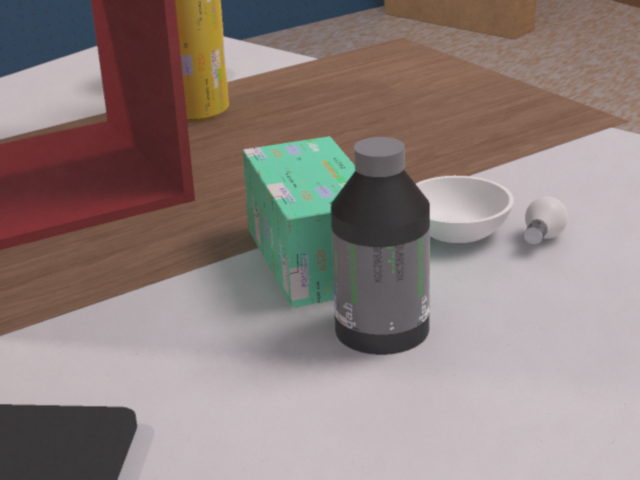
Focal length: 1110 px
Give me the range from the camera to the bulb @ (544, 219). The depth is 31.3 in.
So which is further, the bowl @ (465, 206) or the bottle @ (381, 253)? The bowl is deeper.
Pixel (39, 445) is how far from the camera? I'd say 23.7 in.
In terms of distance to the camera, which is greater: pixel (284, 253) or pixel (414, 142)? Pixel (414, 142), it's more distant.
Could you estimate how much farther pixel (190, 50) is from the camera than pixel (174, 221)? The gap is 5.8 in.
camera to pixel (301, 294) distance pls Maybe 29.1 in.
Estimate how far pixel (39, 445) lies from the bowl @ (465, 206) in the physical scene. I get 15.2 in.
